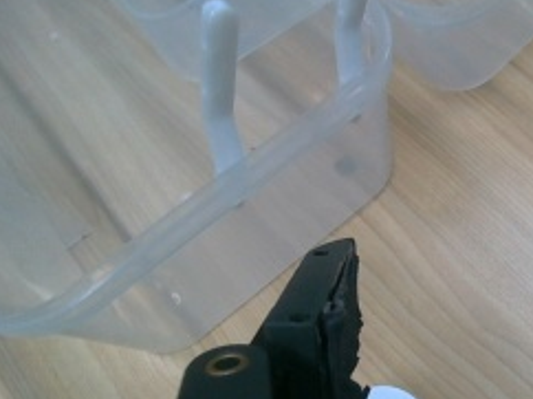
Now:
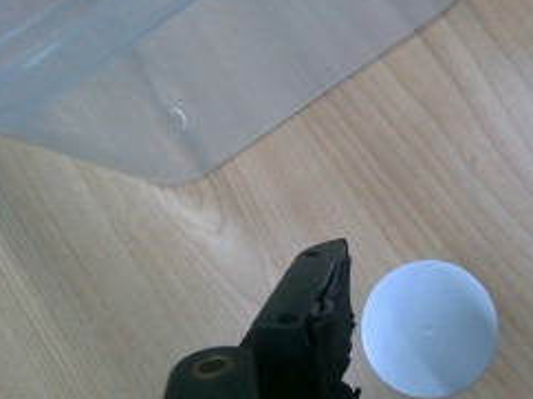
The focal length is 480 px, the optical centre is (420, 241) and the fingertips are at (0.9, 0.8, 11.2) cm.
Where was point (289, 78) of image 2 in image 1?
[263, 259]
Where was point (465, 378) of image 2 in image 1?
out of view
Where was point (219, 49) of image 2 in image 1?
[212, 251]
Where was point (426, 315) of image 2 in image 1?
out of view
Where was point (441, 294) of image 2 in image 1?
out of view
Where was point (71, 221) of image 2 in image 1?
[83, 394]
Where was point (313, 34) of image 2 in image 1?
[280, 228]
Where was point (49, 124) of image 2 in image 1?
[94, 321]
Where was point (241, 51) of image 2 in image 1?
[228, 249]
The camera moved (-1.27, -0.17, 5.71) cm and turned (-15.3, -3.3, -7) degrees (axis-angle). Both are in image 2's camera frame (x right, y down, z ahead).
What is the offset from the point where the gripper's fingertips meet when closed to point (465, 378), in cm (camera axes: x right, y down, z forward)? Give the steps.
Same point in image 1: out of view, so can't triangulate
Estimated depth ≈ 13.6 cm
Right of the camera = (x - centre x) · depth / focal length = (465 - 420) · 13.6 / 480 = 1.3 cm
Down from the camera = (y - centre y) · depth / focal length = (378 - 241) · 13.6 / 480 = 3.9 cm
From the fingertips = (right, down, depth) - fingertips = (1.3, 3.9, 13.6) - (0.9, 0.8, 11.2) = (0.4, 3.1, 2.4) cm
Is that point where the fingertips would close? no
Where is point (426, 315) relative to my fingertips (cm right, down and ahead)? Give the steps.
Same point in image 1: out of view, so can't triangulate
Estimated depth ≈ 13.8 cm
Right of the camera = (x - centre x) · depth / focal length = (426 - 420) · 13.8 / 480 = 0.2 cm
Down from the camera = (y - centre y) · depth / focal length = (315 - 241) · 13.8 / 480 = 2.1 cm
From the fingertips = (right, down, depth) - fingertips = (0.2, 2.1, 13.8) - (0.9, 0.8, 11.2) = (-0.7, 1.3, 2.6) cm
Is that point where the fingertips would close? no
